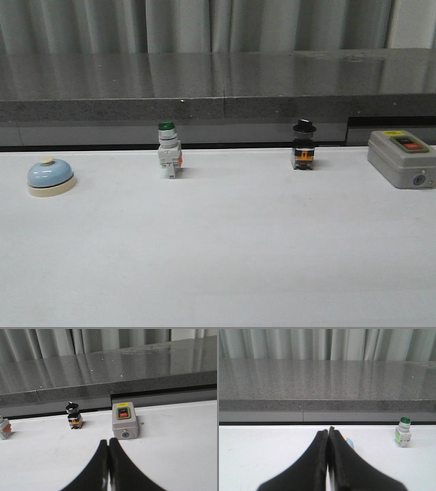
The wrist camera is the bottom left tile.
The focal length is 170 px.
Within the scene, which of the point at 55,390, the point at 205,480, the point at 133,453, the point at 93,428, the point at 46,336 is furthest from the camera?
the point at 46,336

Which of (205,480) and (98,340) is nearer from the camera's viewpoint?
(205,480)

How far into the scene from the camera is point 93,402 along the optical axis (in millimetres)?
533

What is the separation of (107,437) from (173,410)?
20.8 cm

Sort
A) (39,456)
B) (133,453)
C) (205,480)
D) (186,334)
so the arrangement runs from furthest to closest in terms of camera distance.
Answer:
(186,334), (39,456), (133,453), (205,480)

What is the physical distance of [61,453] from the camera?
15.16 inches

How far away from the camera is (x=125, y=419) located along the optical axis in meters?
0.380

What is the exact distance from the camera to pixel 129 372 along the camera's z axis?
21.56 inches

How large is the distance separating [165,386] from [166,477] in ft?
0.874

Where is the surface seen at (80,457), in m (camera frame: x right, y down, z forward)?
(-0.059, 0.112, 0.366)

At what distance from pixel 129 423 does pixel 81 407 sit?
0.223 meters

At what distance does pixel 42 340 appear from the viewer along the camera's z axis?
1.055 m

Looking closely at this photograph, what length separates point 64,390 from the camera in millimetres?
505

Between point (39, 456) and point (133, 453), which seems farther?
point (39, 456)

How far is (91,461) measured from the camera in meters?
0.083

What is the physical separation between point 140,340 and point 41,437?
34.11 inches

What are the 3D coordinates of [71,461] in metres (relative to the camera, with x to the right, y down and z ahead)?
(-0.075, 0.118, 0.358)

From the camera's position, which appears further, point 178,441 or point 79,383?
point 79,383

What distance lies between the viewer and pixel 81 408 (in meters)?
0.548

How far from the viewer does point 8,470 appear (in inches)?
14.09

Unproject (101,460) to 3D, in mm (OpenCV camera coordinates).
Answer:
(-3, 27, 83)

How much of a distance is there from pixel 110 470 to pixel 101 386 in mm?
414
